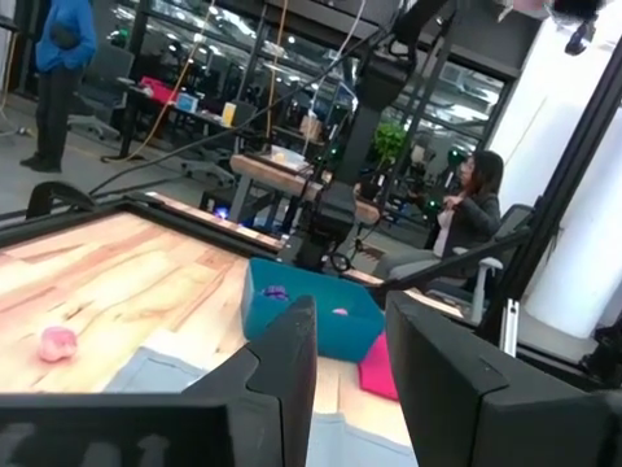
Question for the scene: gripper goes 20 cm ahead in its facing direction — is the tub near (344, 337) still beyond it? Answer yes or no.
yes

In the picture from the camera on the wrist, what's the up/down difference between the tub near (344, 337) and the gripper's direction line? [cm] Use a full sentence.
Viewed through the wrist-mounted camera, the tub near (344, 337) is displaced vertically from the gripper's boresight by 25.1 cm down.

